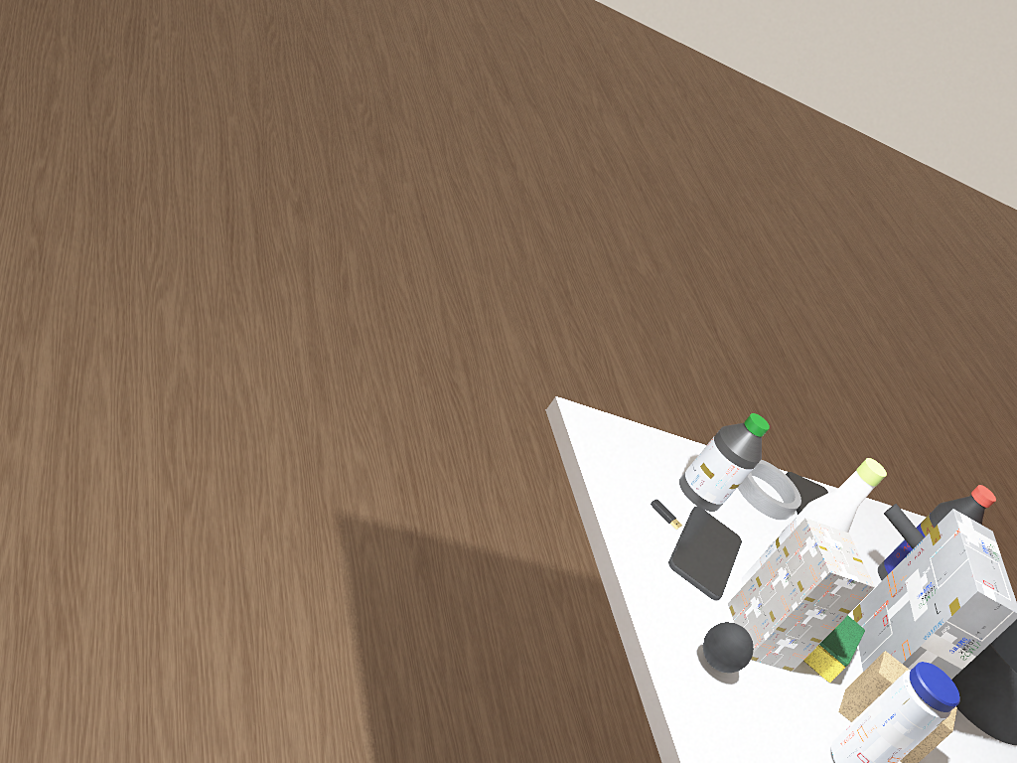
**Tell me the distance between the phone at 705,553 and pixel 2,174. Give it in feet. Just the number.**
5.7

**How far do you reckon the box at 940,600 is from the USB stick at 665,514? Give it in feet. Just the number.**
1.1

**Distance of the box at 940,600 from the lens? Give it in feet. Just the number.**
5.3

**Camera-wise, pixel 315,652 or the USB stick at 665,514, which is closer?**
USB stick at 665,514

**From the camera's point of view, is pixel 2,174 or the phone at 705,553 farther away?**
pixel 2,174

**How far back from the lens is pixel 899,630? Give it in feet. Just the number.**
5.5

